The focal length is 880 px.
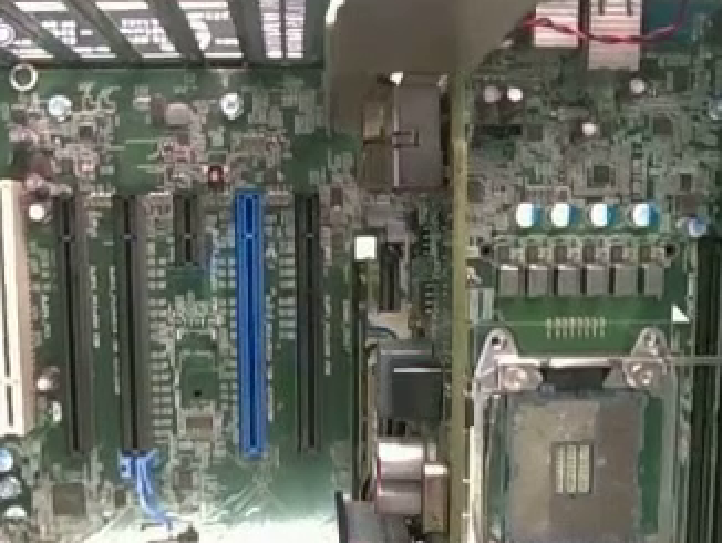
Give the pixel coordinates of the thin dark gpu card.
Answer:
(455, 360)

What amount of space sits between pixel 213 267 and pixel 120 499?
0.089 m

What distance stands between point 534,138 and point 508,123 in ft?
0.036

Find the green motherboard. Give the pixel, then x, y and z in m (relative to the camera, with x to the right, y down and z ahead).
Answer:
(184,136), at (-0.060, -0.046, 0.302)

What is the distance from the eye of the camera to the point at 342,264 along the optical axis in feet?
1.003

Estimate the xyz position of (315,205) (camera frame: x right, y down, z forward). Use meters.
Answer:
(-0.016, -0.022, 0.303)

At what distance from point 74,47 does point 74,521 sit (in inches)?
6.35

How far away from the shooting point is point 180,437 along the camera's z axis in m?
0.304

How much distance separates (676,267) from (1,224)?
0.234 meters

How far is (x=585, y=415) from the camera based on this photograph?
313 millimetres

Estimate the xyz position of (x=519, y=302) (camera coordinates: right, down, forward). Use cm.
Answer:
(5.6, 1.1, 31.2)

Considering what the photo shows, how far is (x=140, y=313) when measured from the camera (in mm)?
298

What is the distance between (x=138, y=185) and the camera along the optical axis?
0.987 ft

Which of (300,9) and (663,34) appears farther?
(663,34)

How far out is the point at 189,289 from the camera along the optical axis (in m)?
0.303

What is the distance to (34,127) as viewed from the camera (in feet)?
0.976

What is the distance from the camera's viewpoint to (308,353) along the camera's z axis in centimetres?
30.4
